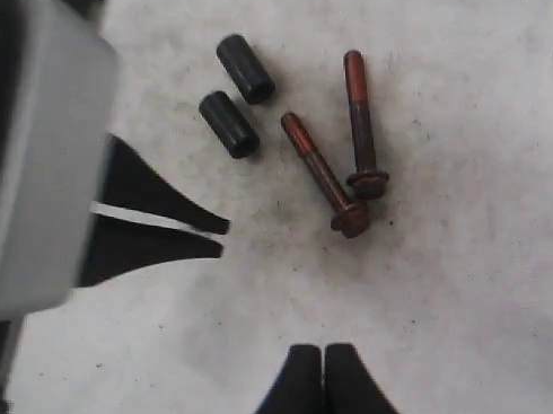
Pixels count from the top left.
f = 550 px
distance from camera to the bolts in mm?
273
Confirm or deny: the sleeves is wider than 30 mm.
Nope
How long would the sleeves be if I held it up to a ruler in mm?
38
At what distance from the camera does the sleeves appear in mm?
288
